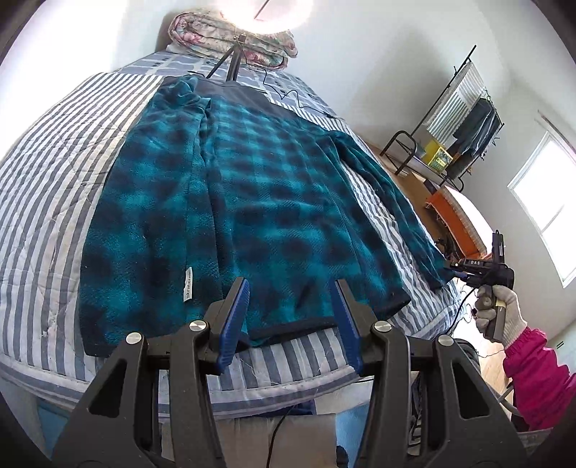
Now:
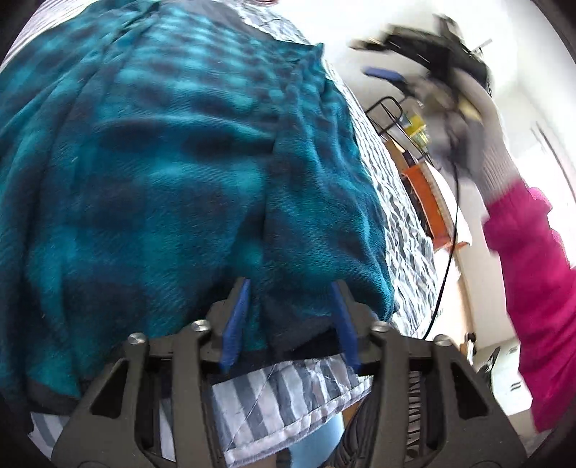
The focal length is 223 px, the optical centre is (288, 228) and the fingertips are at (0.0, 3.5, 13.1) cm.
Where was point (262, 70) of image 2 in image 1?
[299, 154]
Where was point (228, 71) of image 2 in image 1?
[279, 161]
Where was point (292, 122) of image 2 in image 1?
[328, 196]
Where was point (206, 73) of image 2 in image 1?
[268, 166]
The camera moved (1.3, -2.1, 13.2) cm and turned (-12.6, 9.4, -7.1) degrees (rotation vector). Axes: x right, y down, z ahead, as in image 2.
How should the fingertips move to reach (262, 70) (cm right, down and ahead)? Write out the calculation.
Same point in image 1: (299, 154)
Lens distortion: too large to triangulate
Depth ≈ 23.8 cm
Right of the camera ≈ -3.5 cm
Down from the camera ≈ -20.8 cm
Offset = (right, down, depth) - fingertips = (-3.5, -20.8, 23.8) - (0.0, 3.5, 13.1) = (-3.5, -24.3, 10.7) cm
Is that point where the fingertips would close? no
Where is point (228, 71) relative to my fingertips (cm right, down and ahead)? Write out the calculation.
Same point in image 1: (279, 161)
Lens distortion: too large to triangulate
Depth ≈ 19.2 cm
Right of the camera ≈ -6.5 cm
Down from the camera ≈ -17.1 cm
Offset = (right, down, depth) - fingertips = (-6.5, -17.1, 19.2) - (0.0, 3.5, 13.1) = (-6.5, -20.6, 6.1) cm
Is that point where the fingertips would close? no
